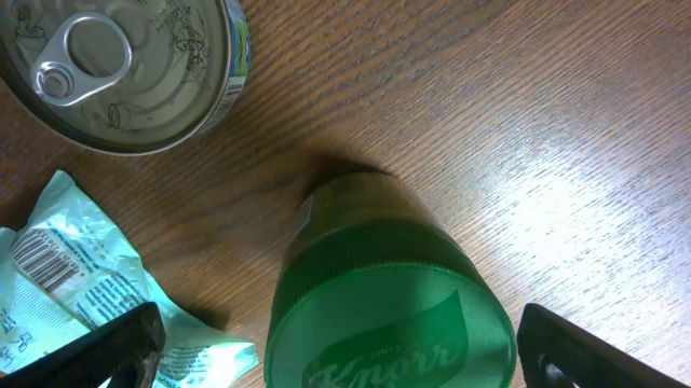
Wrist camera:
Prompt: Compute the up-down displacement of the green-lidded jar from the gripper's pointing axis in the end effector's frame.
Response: 8 millimetres up

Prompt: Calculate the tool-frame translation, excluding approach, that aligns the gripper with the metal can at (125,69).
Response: 71 millimetres left; 61 millimetres up

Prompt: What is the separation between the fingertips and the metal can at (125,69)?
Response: 106 millimetres

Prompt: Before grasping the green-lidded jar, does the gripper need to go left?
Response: no

